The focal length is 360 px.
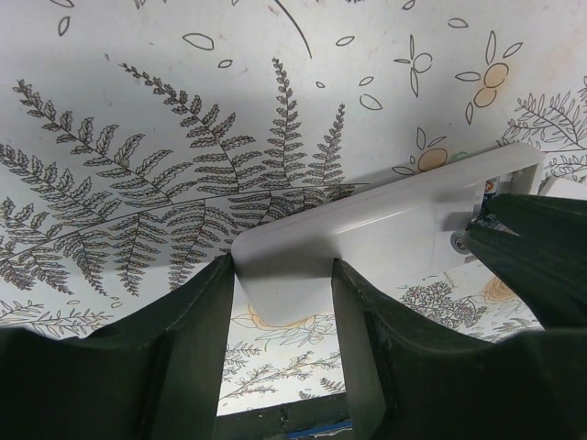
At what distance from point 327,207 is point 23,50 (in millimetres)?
106

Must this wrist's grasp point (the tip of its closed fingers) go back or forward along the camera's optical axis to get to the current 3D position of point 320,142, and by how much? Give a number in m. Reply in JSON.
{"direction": "back", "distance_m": 0.019}

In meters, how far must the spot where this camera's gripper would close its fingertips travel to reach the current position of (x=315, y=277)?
0.014

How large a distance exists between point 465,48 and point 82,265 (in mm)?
161

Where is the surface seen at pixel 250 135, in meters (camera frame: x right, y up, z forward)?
(-0.012, 0.030, 0.122)

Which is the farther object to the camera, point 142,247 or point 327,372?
point 327,372

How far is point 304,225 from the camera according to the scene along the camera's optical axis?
13.9 centimetres

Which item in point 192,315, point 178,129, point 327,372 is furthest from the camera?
point 327,372

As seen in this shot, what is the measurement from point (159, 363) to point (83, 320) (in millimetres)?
118

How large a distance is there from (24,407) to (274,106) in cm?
10.2

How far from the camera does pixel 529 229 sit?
0.402 feet

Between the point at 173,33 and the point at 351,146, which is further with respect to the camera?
the point at 351,146

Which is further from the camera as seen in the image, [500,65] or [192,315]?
[500,65]

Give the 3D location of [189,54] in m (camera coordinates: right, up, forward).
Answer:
(-0.028, 0.048, 0.102)

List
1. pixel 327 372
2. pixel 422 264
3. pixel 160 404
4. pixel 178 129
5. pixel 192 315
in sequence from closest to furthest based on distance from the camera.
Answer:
pixel 160 404 < pixel 192 315 < pixel 178 129 < pixel 422 264 < pixel 327 372

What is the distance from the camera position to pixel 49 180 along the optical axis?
0.116m

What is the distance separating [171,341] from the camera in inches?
2.79

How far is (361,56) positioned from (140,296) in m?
0.131

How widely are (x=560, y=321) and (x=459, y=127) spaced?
0.076 metres

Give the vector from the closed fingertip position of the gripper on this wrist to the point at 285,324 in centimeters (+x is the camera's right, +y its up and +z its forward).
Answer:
(0.1, -2.9, 1.8)

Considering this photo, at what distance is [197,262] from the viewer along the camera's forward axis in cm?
15.4

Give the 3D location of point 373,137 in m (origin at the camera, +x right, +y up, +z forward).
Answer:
(0.033, 0.032, 0.134)

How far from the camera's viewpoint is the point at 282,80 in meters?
0.113

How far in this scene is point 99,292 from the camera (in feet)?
0.498

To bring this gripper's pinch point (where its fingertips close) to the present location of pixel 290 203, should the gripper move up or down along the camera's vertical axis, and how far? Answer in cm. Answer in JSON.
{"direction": "up", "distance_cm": 2.6}

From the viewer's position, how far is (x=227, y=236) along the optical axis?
0.487 ft

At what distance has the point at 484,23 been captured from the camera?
0.116m
